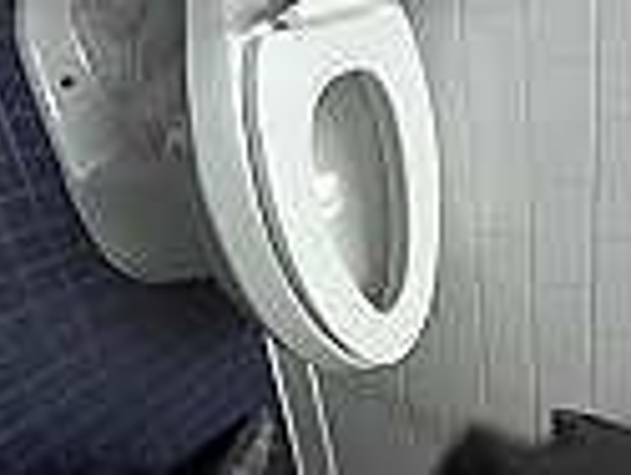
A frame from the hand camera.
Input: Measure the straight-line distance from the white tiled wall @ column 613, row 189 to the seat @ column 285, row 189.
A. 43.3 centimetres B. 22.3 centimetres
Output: A
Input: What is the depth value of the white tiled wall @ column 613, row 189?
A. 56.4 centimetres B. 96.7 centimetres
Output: A
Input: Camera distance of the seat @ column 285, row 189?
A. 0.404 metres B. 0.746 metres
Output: A
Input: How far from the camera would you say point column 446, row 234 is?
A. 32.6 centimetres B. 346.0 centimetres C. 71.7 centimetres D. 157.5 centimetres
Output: C
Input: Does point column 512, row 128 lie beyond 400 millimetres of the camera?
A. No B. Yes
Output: B
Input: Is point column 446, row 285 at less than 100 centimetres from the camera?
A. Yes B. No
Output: A
